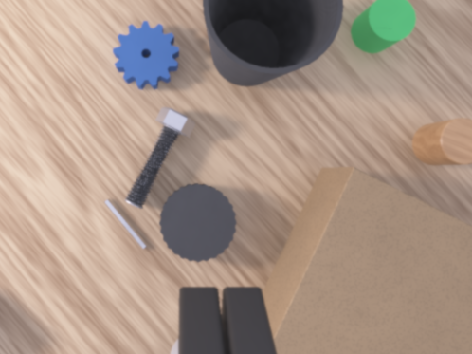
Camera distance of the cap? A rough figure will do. 30 cm
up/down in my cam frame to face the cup up
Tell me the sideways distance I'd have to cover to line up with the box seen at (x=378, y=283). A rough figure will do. right 11 cm
